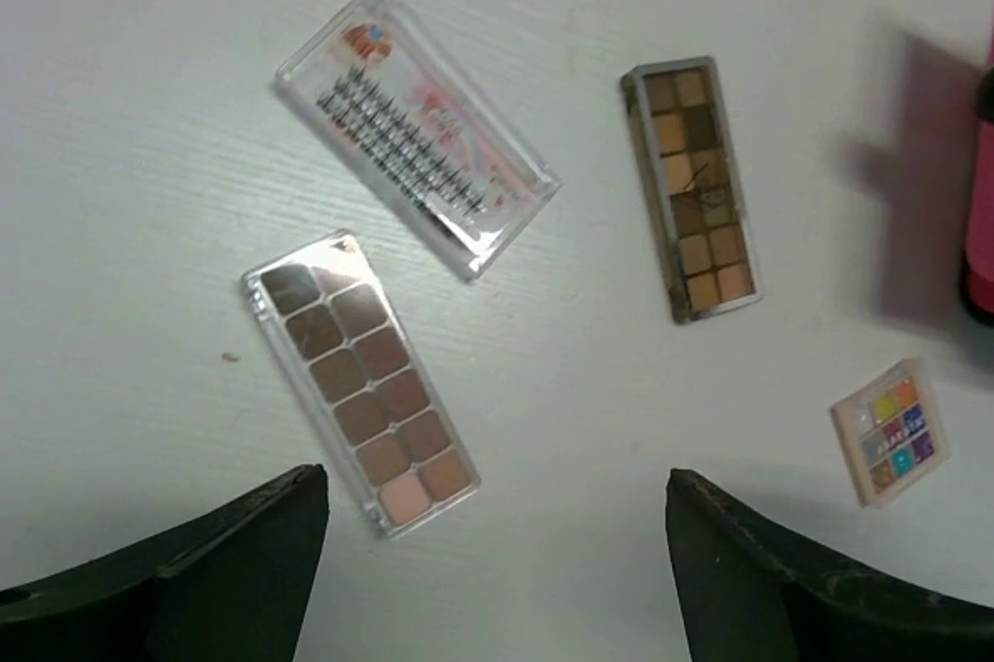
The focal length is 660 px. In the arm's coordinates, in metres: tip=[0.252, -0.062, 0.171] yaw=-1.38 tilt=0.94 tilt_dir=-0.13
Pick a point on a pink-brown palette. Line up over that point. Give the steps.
Pink-brown palette: pixel (362, 382)
Going straight down, the gripper lands at: (367, 441)
Offset right in the image ≈ -0.002 m
Offset up in the image ≈ 0.026 m
Image right, in the arm's axes = (cos(yaw), sin(yaw)) = (cos(-1.38), sin(-1.38)) = (0.190, -0.982)
Image up, in the arm's axes = (-sin(yaw), cos(yaw)) = (0.982, 0.190)
Move = offset right × image right + offset up × image up = -0.002 × (0.190, -0.982) + 0.026 × (0.982, 0.190) = (0.025, 0.007) m
Target = tip + move = (0.252, -0.062) + (0.025, 0.007) = (0.277, -0.055) m
Length of the move = √(0.025² + 0.007²) = 0.026 m
Lined up to begin with (within 0.02 m)? 0.026 ≥ 0.02, so no
